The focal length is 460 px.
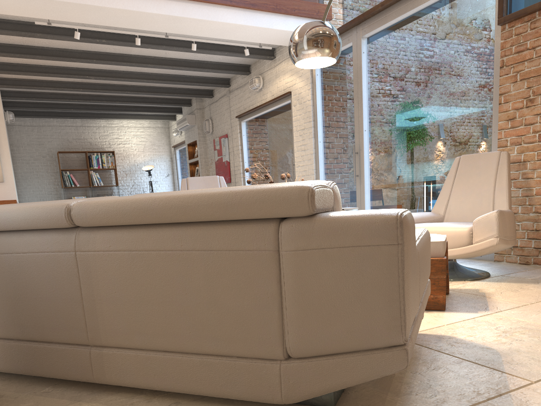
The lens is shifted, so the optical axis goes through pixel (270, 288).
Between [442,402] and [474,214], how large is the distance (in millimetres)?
2821

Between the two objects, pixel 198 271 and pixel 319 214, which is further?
pixel 198 271

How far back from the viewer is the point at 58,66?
7.44 meters

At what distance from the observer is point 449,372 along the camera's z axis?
5.83ft

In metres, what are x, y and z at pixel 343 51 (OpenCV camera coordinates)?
(0.95, -3.08, 5.96)

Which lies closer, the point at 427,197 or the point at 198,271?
the point at 198,271

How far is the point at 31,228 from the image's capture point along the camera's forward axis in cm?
174

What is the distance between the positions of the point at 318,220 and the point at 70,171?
11.9m

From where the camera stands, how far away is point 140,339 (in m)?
1.64

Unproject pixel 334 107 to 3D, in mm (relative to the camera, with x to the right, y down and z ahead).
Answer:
(871, -2478, 6298)

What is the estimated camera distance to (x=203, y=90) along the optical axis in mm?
9492

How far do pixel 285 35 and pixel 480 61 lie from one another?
288cm

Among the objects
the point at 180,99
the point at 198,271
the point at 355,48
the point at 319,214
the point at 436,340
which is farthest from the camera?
the point at 180,99

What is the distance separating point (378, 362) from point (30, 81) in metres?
8.99

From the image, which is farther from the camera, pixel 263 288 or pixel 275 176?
pixel 275 176

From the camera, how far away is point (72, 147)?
456 inches

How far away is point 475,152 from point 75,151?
983 centimetres

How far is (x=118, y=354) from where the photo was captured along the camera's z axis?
66.8 inches

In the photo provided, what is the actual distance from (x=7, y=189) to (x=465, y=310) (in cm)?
823

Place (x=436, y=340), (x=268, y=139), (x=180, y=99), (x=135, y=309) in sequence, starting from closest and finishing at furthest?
1. (x=135, y=309)
2. (x=436, y=340)
3. (x=268, y=139)
4. (x=180, y=99)

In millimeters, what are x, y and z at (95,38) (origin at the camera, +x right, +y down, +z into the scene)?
(-2289, -3277, 6039)

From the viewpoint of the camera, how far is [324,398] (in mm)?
1544

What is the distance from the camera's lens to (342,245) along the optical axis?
1286mm
